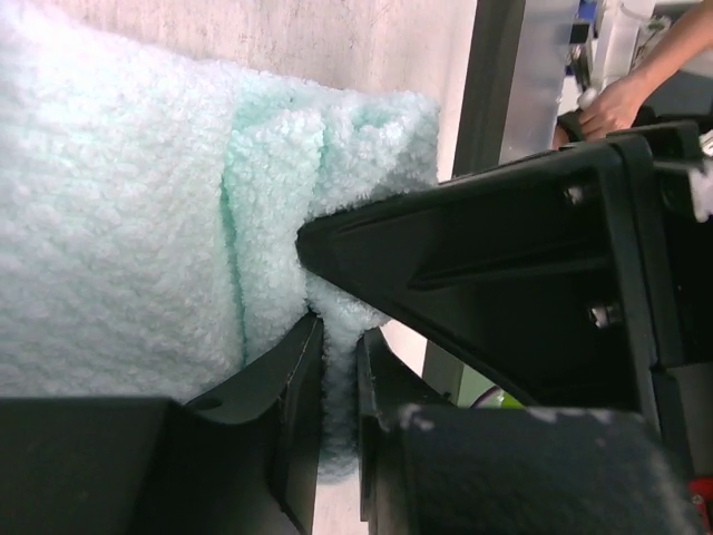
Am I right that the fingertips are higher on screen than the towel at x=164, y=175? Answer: No.
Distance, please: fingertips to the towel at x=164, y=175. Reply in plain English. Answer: My estimate: 7.5 centimeters.
